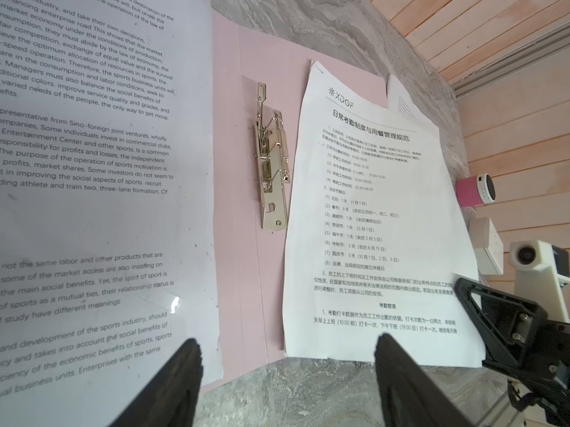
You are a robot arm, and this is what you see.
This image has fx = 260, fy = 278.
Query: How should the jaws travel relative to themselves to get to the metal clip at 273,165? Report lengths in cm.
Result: 1.1 cm to the left, 0.4 cm up, 17.6 cm forward
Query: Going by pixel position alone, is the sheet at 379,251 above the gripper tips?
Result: Yes
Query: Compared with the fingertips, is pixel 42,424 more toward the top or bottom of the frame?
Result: Bottom
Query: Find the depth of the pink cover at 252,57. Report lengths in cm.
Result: 27.6 cm
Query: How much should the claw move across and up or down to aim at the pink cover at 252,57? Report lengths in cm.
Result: 3.3 cm to the left, 9.1 cm up
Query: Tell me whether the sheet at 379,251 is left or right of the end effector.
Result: Right
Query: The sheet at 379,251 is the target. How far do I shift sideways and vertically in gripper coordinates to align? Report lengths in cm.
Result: 11.4 cm to the right, 10.5 cm down
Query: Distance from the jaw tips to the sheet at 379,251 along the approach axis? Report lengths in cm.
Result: 19.4 cm
